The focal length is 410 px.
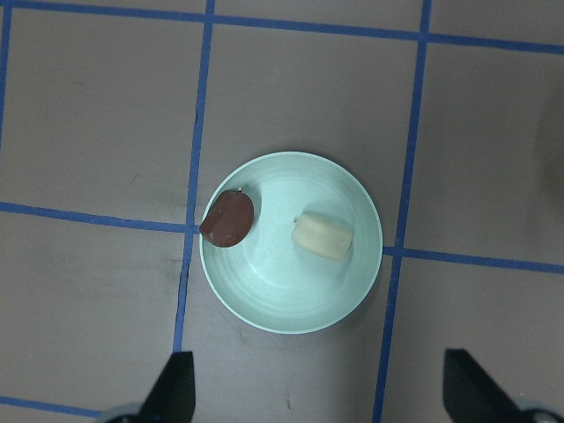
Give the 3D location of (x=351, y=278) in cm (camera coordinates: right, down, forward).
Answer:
(7.4, 7.7, 45.9)

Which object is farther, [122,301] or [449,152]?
[122,301]

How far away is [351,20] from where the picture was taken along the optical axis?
0.454m

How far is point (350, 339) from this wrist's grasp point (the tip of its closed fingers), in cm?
33.1

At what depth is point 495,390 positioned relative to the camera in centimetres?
11.6

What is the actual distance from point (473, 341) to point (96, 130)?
49.8cm

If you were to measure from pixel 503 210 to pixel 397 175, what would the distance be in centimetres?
12.4

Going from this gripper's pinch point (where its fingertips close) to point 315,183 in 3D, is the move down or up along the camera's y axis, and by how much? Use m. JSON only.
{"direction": "up", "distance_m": 0.089}

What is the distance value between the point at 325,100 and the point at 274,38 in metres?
0.091

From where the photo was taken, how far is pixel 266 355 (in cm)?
47.9

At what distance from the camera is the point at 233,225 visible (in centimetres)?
42.7

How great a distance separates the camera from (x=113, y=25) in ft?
1.533

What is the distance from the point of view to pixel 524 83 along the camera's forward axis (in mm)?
447

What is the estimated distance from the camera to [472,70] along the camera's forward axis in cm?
44.9

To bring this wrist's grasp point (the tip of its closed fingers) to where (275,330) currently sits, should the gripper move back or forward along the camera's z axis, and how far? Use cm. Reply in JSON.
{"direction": "forward", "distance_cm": 29.0}

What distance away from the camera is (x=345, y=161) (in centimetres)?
46.2

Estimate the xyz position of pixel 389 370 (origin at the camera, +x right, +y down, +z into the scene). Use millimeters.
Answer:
(121, 185, 472)

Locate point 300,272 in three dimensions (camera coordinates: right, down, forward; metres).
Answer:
(0.017, 0.071, 0.469)

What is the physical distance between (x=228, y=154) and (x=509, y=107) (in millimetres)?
317

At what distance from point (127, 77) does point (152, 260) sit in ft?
0.700

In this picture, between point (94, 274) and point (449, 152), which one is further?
point (94, 274)

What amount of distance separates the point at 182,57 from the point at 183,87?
3.4 cm

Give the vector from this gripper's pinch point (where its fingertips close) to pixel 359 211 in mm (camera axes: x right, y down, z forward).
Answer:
(71, -58, 292)

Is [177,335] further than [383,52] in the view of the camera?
Yes

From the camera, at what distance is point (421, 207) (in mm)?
460
